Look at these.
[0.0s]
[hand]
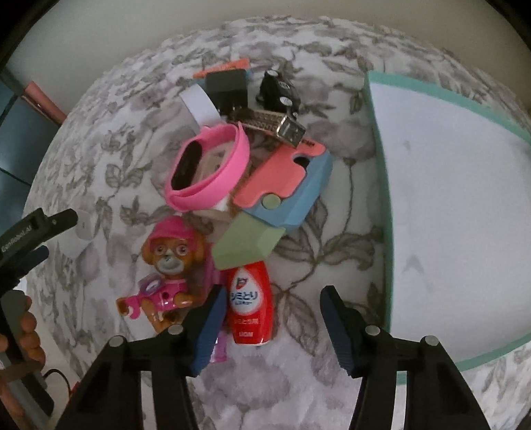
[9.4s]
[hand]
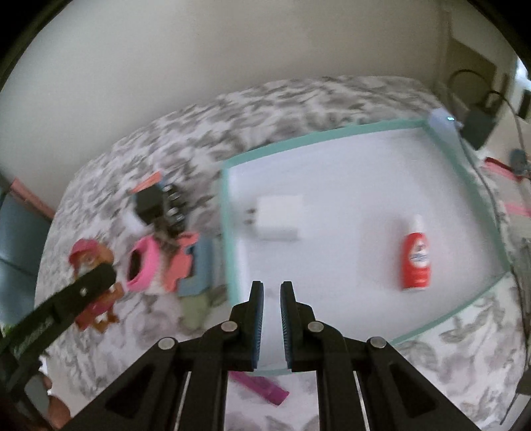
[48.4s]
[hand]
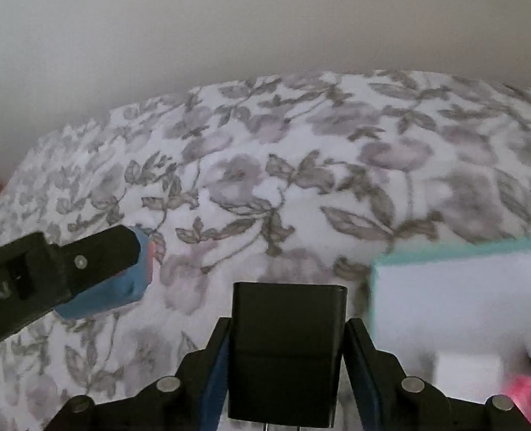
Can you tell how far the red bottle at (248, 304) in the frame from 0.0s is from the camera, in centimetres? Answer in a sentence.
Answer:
I'd estimate 11 cm.
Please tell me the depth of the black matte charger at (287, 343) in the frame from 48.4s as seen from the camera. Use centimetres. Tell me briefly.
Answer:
10 cm from the camera.
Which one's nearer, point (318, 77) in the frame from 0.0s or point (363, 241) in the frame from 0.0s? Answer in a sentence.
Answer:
That would be point (363, 241) in the frame from 0.0s.
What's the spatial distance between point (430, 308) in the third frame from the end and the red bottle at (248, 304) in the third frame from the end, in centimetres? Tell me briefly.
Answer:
~12 cm
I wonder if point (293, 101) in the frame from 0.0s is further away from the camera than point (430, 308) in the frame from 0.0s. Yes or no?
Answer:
yes
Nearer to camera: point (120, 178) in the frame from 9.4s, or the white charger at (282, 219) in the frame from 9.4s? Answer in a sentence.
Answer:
The white charger at (282, 219) in the frame from 9.4s is closer to the camera.
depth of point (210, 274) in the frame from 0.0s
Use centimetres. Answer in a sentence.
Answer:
It's about 12 cm away.
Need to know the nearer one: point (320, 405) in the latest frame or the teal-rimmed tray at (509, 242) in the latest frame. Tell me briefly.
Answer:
point (320, 405) in the latest frame
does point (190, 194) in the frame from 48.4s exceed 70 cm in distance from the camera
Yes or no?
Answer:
no
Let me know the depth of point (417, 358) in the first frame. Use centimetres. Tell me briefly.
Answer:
Somewhere near 5 cm.
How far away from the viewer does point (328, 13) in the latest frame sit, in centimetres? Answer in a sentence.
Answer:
I'd say 35 cm.
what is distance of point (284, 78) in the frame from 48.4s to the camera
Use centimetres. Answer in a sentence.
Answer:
It's 40 cm away.
